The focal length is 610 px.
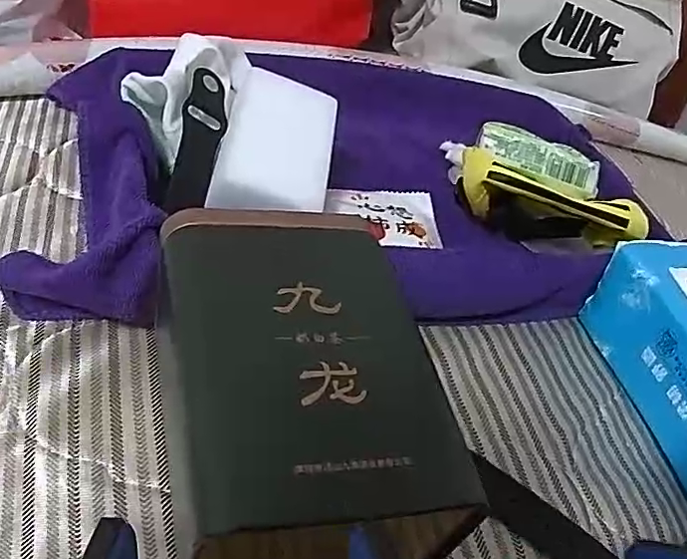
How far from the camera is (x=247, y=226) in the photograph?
20.6 cm

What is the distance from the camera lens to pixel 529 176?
1.085 feet

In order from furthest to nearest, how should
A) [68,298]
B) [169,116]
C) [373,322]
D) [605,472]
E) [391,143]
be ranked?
[391,143], [169,116], [605,472], [68,298], [373,322]

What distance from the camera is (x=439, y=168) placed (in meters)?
0.393

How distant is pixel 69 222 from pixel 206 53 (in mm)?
110

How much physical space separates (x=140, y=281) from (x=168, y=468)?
73 millimetres

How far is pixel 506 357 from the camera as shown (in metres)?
0.288

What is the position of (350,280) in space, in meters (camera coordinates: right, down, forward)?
(0.002, 0.000, 0.198)

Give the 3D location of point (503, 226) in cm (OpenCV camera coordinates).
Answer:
(9.2, -3.2, 34.3)

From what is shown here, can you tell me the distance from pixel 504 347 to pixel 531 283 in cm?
3.4

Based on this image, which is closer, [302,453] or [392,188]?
[302,453]

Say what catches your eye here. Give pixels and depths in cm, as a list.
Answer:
- white sponge (274, 146): 28.0 cm
- dark green tin (312, 406): 15.6 cm
- grey Nike bag (552, 6): 48.5 cm
- purple towel (482, 276): 27.3 cm

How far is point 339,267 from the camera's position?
202 millimetres

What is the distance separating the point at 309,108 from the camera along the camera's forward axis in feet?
0.993

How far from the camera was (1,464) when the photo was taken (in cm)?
17.9

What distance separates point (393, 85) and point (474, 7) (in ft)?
0.425

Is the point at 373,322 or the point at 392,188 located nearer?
the point at 373,322

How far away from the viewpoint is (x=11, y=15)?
0.344 meters
